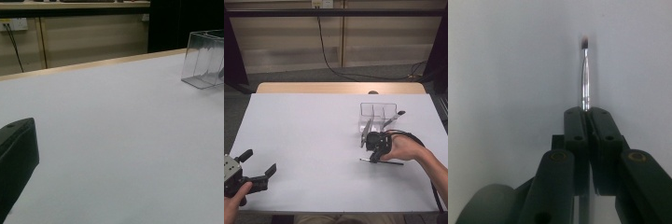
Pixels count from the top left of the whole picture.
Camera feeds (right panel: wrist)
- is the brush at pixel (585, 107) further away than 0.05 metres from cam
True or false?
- True.
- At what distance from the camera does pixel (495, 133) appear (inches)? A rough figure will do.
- 5 inches.
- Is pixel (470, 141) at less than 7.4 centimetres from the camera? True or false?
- False.
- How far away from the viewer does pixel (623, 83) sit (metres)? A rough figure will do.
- 0.10 metres.
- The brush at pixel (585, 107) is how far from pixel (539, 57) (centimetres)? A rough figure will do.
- 4 centimetres.
